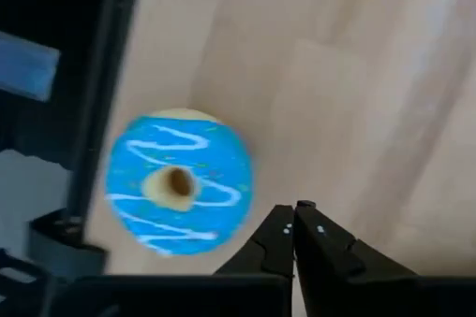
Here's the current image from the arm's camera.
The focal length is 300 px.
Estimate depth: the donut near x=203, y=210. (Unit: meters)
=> About 0.161 m
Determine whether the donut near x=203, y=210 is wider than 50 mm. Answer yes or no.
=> Yes
